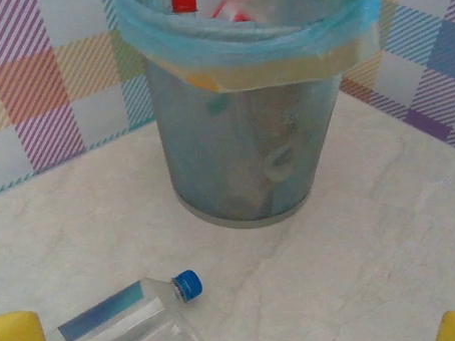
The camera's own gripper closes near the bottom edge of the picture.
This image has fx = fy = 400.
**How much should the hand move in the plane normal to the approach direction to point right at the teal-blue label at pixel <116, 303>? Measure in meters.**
Left: 0.121 m, then down: 0.210 m.

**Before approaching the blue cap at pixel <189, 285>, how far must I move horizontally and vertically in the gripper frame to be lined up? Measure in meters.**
Left: 0.051 m, then down: 0.212 m.

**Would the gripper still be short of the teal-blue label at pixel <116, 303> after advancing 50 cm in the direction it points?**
No.

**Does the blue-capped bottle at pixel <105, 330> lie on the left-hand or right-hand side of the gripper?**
Left.

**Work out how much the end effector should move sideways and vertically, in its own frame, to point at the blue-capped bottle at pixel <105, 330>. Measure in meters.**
Left: 0.126 m, then down: 0.220 m.

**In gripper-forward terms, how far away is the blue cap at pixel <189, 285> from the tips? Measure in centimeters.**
26.6 cm.

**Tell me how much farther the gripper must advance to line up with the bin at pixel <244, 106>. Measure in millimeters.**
312 mm.

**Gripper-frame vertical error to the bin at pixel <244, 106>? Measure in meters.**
Down: 0.029 m.

